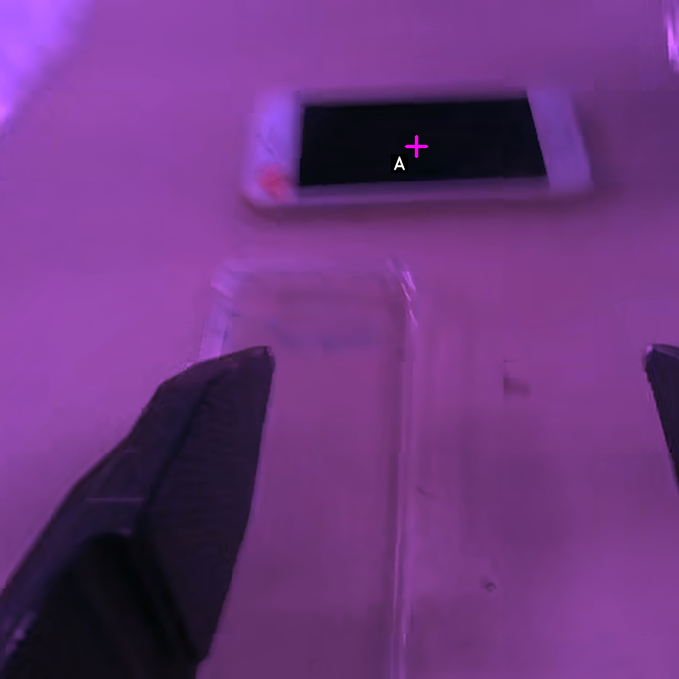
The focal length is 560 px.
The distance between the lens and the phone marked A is 7.8 inches.
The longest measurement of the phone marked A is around 4.8 inches.
